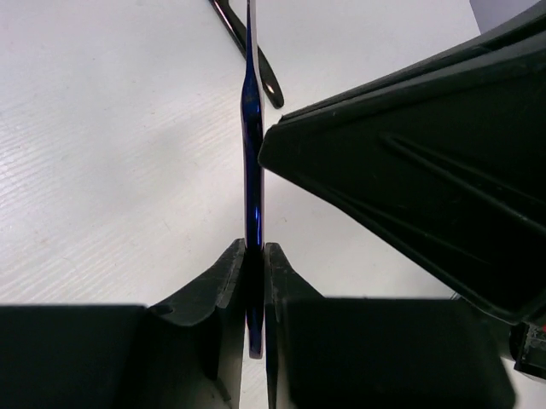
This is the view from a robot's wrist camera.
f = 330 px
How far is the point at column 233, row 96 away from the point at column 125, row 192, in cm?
I'd say 11.7 centimetres.
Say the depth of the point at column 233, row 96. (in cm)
27.8 centimetres or so.
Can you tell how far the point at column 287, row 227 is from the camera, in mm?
Roughly 303 millimetres from the viewpoint.
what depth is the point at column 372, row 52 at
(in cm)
Roughly 35.3 centimetres.
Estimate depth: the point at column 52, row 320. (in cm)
Roughly 3.3 centimetres.
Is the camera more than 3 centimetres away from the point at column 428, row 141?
yes
